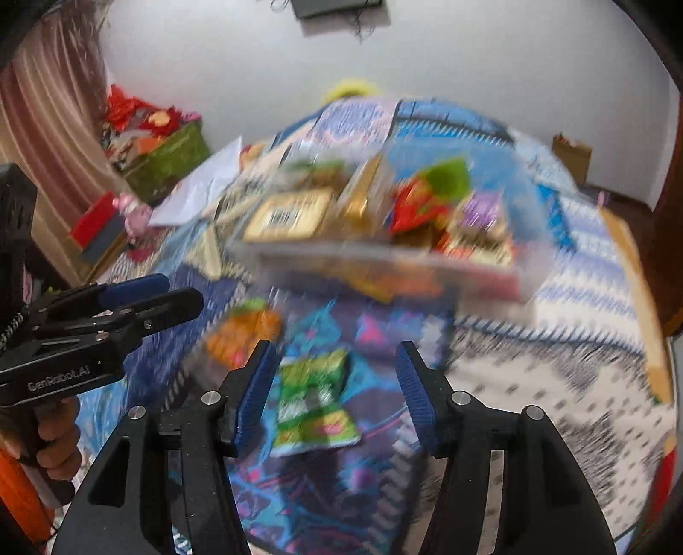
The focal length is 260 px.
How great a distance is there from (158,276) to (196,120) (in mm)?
1696

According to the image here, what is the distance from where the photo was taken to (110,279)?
2.191 feet

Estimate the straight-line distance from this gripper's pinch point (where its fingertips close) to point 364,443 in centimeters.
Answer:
7.0

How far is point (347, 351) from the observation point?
0.612ft

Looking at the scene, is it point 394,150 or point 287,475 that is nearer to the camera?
point 287,475

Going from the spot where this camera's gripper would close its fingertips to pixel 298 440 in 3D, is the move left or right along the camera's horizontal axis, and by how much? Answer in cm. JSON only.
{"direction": "left", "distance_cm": 2.3}

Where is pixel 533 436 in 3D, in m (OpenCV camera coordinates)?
(0.059, 0.045, 0.051)

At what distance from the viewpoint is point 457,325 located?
18.6 cm

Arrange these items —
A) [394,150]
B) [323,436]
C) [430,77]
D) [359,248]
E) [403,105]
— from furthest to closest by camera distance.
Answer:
1. [430,77]
2. [403,105]
3. [394,150]
4. [359,248]
5. [323,436]

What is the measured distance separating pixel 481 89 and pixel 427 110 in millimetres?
900

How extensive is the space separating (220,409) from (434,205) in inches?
7.58

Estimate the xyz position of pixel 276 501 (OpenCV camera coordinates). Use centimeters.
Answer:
(-3.7, 14.3, 12.6)

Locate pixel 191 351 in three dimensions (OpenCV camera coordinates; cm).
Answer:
(-14.1, 6.8, 23.0)

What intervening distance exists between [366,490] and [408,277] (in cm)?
14.4

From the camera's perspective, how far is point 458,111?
0.411m

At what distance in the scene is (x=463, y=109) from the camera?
1.420 ft

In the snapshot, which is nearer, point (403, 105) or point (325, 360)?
point (325, 360)

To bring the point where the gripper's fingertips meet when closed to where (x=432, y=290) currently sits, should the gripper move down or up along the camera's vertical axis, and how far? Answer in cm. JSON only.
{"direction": "up", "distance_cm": 3.1}

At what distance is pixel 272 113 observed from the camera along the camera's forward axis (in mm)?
1241

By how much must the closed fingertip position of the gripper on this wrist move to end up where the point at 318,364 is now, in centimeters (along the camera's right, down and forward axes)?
(-1.2, 2.1, 5.2)

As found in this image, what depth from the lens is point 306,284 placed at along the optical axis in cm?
23.5

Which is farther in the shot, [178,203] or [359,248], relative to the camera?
[178,203]

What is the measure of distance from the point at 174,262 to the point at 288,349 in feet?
1.057

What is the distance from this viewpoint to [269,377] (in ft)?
0.341

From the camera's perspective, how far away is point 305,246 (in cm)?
18.9

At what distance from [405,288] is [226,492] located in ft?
0.579

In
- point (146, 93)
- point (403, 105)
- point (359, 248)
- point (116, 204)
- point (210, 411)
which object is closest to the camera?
point (210, 411)
